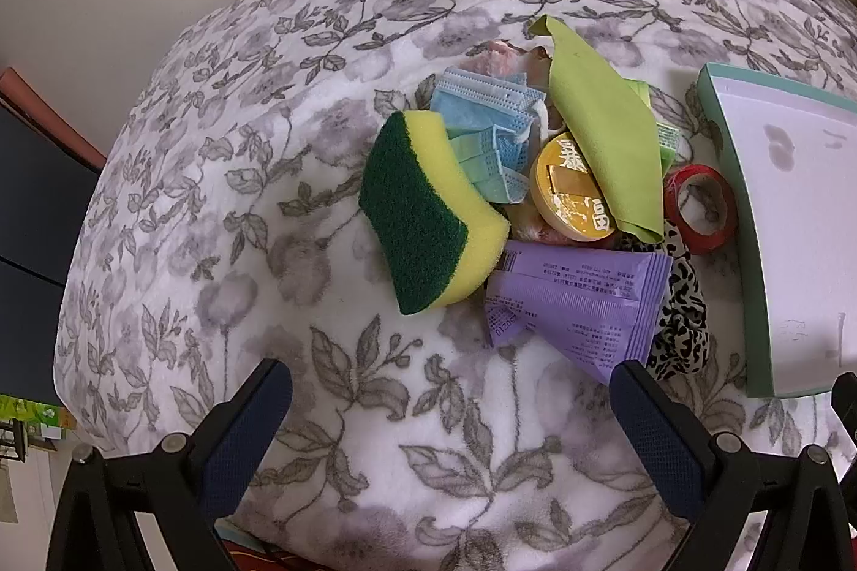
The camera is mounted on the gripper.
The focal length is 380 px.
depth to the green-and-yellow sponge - 6.5 inches.
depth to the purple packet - 6.0 inches.
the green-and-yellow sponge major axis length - 4.0 inches.
